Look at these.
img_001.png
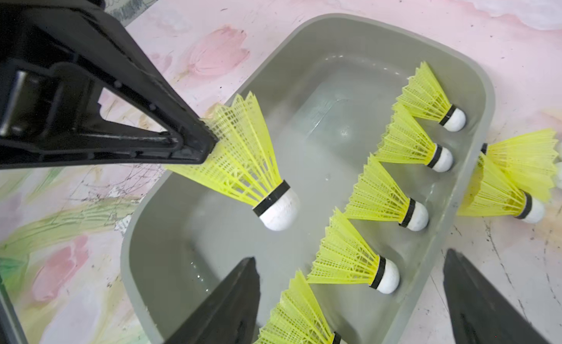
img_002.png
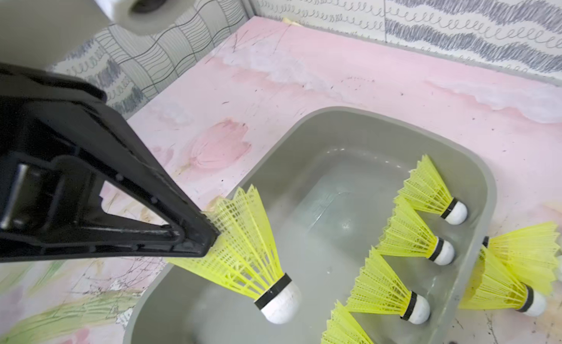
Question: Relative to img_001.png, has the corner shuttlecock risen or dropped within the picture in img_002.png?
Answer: dropped

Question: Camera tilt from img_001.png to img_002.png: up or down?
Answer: up

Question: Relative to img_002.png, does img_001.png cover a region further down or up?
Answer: down

